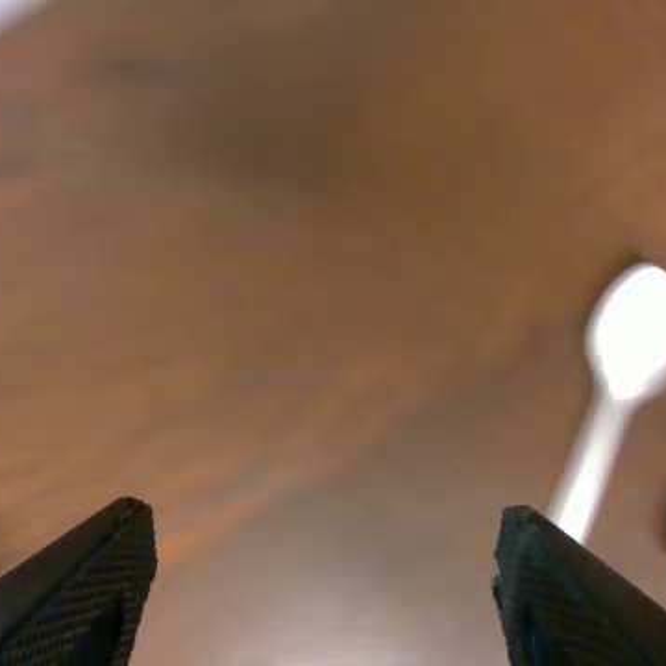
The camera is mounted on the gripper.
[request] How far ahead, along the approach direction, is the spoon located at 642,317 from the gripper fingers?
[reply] 22 cm
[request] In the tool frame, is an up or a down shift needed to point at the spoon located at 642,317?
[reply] down
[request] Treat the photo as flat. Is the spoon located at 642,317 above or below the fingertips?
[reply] above
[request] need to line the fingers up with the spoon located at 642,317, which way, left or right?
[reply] right
